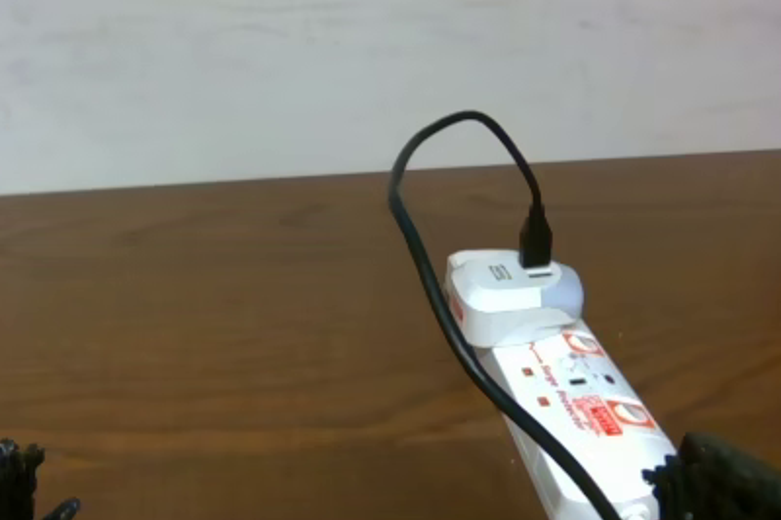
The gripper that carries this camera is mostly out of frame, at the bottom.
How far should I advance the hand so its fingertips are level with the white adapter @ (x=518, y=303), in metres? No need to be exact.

0.23 metres.

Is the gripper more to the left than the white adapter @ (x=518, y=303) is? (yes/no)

Yes.

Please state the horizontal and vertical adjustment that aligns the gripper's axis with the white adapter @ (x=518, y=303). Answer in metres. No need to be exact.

Right by 0.10 metres; down by 0.09 metres.

